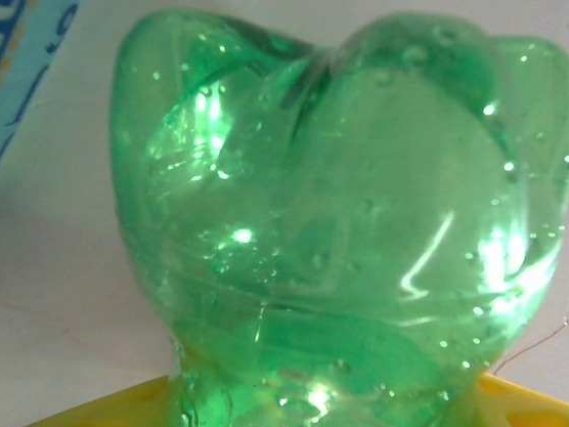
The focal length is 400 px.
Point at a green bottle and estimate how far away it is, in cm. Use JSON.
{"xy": [401, 154], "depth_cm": 8.3}
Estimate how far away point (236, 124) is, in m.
0.082
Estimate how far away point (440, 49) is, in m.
0.082
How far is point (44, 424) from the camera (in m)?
0.068
